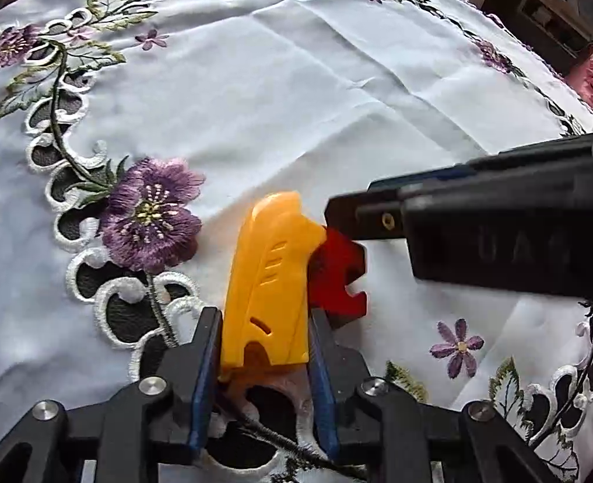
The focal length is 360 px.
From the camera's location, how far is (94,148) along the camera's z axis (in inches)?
6.12

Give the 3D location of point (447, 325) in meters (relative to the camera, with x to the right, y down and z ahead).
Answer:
(0.069, 0.038, 0.149)

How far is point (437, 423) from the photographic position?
7.2 centimetres

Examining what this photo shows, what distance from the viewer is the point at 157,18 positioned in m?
0.222

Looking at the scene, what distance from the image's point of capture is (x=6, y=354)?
9.9 cm

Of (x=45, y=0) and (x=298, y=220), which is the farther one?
(x=45, y=0)

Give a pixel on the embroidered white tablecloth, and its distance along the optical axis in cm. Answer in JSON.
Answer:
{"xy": [294, 78], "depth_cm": 21.5}

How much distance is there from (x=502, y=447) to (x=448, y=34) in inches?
15.92

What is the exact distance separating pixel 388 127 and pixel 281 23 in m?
0.131

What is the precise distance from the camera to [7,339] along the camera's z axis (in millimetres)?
101

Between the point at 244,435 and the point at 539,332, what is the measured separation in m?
0.156

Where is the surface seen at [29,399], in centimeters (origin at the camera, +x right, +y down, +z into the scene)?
(-9.5, 6.0, 9.4)

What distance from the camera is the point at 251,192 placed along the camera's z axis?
0.536 ft

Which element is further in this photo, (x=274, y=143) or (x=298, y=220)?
(x=274, y=143)

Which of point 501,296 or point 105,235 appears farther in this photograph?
point 501,296

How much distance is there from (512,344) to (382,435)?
0.123 m

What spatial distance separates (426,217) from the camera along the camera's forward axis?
6.3 cm

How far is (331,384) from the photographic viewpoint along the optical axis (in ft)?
0.275
